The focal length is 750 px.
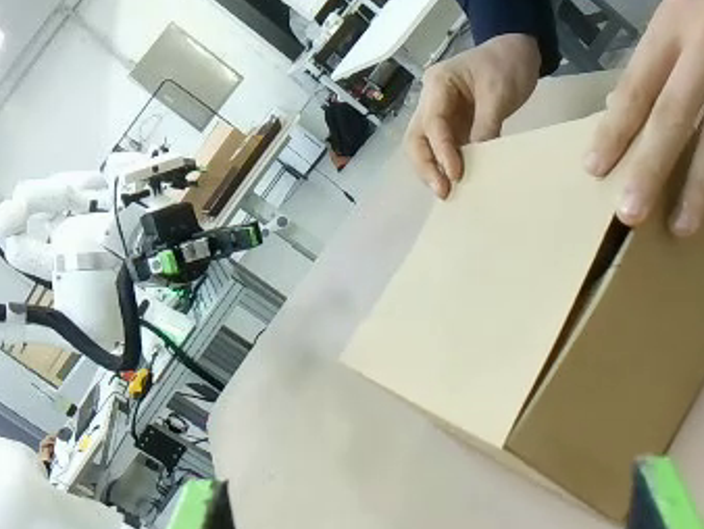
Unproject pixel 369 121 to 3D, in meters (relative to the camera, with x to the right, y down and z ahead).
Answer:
(0.113, -0.949, 4.952)

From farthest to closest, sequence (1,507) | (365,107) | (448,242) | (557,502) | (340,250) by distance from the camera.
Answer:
(365,107) > (340,250) > (1,507) > (448,242) > (557,502)

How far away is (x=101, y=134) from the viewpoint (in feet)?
18.383

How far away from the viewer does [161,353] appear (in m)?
2.296

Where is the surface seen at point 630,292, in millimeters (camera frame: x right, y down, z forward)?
(128, 13, 331)

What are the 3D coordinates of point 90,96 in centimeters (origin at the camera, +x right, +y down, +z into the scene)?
(-204.8, -130.2, 554.9)

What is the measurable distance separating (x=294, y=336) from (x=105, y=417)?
159.6 centimetres

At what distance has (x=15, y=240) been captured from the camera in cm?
205.5

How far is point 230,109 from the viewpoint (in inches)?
229.54

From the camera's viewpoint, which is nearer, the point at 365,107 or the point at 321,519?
the point at 321,519

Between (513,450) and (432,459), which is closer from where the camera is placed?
(513,450)

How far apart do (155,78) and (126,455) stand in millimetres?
4032

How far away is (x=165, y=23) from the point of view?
5631 millimetres

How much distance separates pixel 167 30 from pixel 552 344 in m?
5.814

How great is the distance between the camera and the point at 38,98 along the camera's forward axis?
5.431 m

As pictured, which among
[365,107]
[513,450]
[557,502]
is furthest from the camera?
[365,107]

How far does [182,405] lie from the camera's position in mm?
2442

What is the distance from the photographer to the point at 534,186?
0.411 m

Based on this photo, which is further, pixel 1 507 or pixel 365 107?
pixel 365 107

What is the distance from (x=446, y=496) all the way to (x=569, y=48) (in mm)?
2617

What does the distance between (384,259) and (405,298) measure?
14.45 inches

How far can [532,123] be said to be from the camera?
0.746m

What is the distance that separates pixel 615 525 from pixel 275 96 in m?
5.790
